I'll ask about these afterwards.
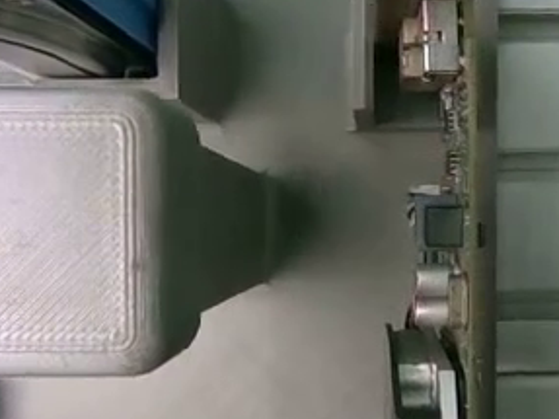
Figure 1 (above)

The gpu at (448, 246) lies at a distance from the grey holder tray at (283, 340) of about 82 mm.
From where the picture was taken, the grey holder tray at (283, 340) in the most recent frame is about 217 mm away.
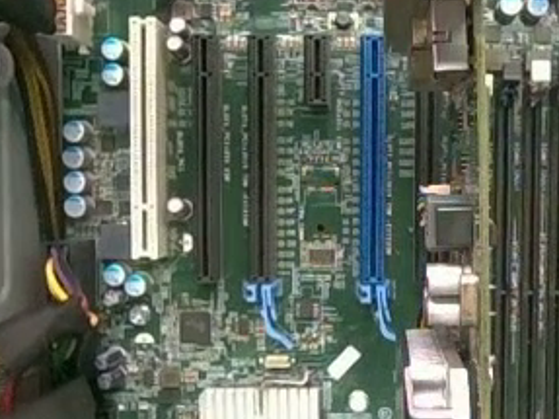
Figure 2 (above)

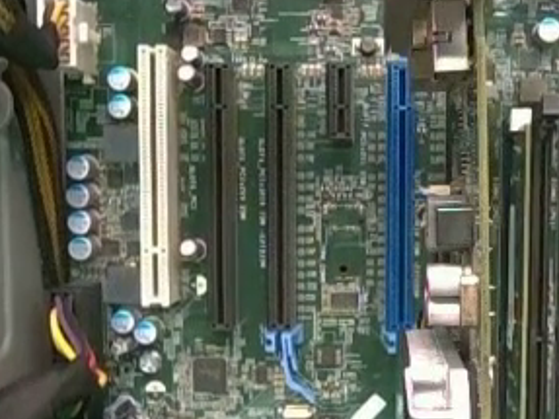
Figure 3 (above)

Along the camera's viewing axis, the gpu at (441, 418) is 128 mm out.
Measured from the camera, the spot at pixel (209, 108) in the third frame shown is 265 mm away.
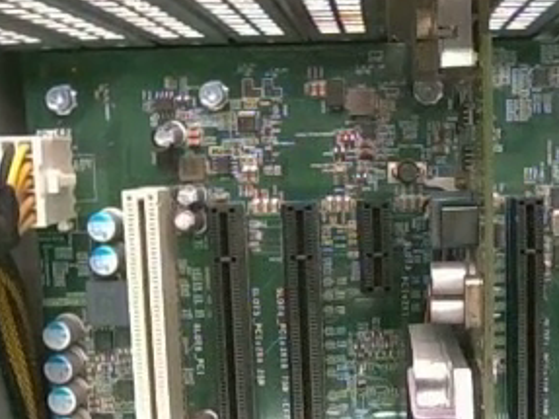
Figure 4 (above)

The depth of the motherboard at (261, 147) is 215 mm.
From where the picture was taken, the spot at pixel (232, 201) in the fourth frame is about 216 mm away.
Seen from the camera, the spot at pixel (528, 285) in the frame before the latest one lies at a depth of 257 mm.
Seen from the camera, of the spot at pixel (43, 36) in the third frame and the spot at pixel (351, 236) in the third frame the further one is the spot at pixel (351, 236) in the third frame.
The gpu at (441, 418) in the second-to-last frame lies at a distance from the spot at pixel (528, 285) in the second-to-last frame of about 142 mm.
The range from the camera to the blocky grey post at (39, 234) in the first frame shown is 77 mm.
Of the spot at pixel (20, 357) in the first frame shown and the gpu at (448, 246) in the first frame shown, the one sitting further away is the gpu at (448, 246) in the first frame shown.
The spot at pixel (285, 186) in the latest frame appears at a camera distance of 214 mm.
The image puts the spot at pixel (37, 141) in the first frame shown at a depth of 78 mm.
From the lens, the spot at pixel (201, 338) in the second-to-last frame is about 275 mm away.
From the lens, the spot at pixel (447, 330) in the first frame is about 148 mm away.
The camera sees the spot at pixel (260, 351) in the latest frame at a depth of 219 mm.
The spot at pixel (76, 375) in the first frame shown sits 79 mm from the camera.
